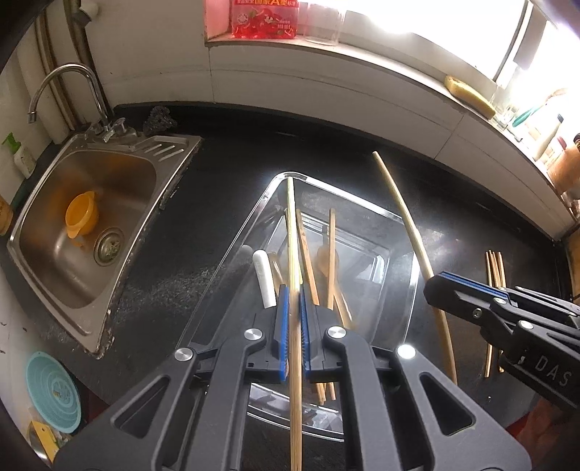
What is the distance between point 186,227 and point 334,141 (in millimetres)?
289

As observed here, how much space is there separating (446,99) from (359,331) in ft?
1.223

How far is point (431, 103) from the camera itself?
0.260m

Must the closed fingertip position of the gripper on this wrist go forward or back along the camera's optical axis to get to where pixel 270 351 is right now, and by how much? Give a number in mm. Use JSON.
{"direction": "back", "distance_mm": 56}

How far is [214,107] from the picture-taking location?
35.7 centimetres

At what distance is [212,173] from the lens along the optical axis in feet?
1.070

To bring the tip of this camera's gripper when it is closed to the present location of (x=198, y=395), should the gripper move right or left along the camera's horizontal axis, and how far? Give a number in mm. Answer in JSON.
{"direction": "left", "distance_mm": 31}

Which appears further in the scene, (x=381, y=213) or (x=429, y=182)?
(x=429, y=182)

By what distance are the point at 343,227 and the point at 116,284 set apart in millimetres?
318

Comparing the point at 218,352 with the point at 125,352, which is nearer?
the point at 218,352

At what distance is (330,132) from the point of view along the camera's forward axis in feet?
1.186

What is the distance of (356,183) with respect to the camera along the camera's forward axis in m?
0.345

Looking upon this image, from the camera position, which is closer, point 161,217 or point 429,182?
point 161,217

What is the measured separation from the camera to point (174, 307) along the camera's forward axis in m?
0.228

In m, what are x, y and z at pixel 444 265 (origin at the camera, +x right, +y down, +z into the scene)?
(0.246, 0.049, 0.291)

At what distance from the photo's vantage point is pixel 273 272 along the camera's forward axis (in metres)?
0.250

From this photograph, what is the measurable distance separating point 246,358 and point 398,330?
209 millimetres

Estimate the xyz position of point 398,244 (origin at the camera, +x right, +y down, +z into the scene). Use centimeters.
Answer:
(14.8, 1.3, 27.9)

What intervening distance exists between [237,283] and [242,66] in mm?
341

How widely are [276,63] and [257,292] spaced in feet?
1.115

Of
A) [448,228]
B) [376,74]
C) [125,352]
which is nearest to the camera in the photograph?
[125,352]

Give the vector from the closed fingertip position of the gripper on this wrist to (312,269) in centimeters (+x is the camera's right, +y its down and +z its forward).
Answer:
(2.6, 0.6, 13.1)

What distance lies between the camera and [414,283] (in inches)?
8.82

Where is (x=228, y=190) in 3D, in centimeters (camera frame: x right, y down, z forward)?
(-9.1, -6.5, 31.3)

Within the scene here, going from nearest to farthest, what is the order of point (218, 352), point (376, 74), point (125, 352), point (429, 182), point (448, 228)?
1. point (218, 352)
2. point (125, 352)
3. point (376, 74)
4. point (448, 228)
5. point (429, 182)

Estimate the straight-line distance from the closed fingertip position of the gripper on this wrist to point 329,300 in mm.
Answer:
122

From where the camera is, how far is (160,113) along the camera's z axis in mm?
320
